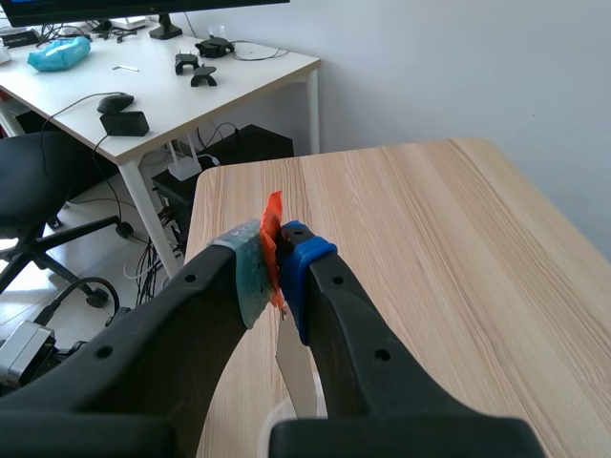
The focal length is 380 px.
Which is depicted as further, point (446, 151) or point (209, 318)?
point (446, 151)

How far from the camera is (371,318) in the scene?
0.248 ft

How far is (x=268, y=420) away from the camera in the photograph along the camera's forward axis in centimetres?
36.9

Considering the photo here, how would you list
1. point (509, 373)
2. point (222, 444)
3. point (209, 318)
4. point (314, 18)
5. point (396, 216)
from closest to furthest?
point (209, 318)
point (222, 444)
point (509, 373)
point (396, 216)
point (314, 18)

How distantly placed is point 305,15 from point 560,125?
74.1cm

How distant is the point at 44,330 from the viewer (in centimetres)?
29.2

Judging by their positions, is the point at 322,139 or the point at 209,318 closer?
the point at 209,318

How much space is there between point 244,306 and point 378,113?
42.21 inches

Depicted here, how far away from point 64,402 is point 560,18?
914 millimetres

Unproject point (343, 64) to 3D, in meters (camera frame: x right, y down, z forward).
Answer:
(0.092, -0.475, 1.087)

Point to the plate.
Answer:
(275, 428)

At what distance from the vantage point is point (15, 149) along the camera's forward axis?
4.237 ft

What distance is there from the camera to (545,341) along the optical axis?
1.438 ft

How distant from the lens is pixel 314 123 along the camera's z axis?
1259mm

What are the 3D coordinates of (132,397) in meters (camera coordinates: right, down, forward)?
(-0.030, 0.029, 0.063)

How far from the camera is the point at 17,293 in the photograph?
1.47 m

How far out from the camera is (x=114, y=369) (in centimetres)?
6.0

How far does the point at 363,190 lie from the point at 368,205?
4.3 cm
